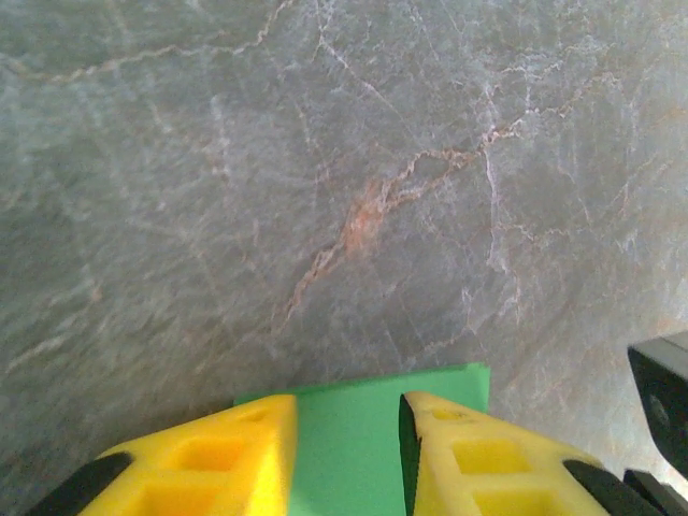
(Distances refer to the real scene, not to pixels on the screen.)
Q: Length of the straight line joining the spot at pixel (95,40) and the spot at pixel (371,70)? Round it. Say it as you would aloud.
A: six centimetres
Q: Of the spot at pixel (371,70) and the spot at pixel (624,359), which lies nearer to the camera?
A: the spot at pixel (371,70)
Q: Is the gap between the camera and the spot at pixel (71,166) smaller than 20 centimetres? Yes or no?
A: yes
Q: Of the spot at pixel (514,95) and the spot at pixel (95,40), which sits deeper in the scene?
A: the spot at pixel (514,95)
Q: Depth reading at the spot at pixel (272,301)? Round it. Say it as you would aloud.
A: nine centimetres
Q: Depth to the spot at pixel (77,90), please. Round it. Say it as you would aloud.
A: seven centimetres
